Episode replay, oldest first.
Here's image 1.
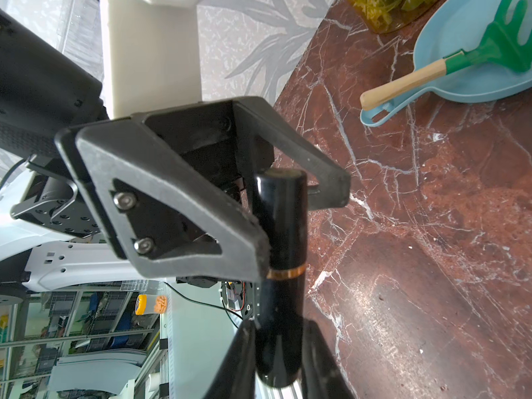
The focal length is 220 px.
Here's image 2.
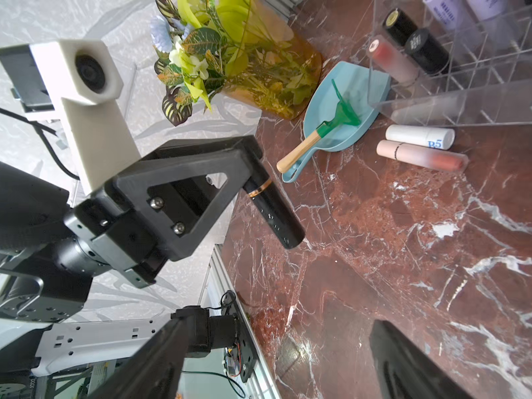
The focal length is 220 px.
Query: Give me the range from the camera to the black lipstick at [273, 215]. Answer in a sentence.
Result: It's roughly 0.152 m from the lens.
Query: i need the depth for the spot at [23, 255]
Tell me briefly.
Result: Roughly 0.182 m from the viewpoint.
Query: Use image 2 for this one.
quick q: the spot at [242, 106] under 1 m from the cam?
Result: yes
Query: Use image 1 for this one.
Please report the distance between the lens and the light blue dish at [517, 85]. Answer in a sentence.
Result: That's 0.190 m.
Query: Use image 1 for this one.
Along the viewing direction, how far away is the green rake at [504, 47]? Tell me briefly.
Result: Somewhere near 0.211 m.
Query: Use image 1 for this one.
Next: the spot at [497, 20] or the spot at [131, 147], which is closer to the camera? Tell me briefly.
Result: The spot at [131, 147].
